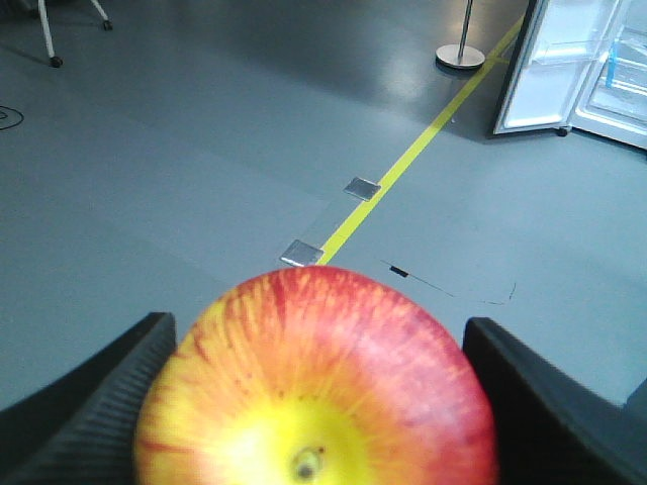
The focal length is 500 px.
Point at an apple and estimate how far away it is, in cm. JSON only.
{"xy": [318, 389], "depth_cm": 9.1}
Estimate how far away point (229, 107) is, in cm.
240.7
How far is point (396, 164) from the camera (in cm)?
211.8
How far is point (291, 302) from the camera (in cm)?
10.0
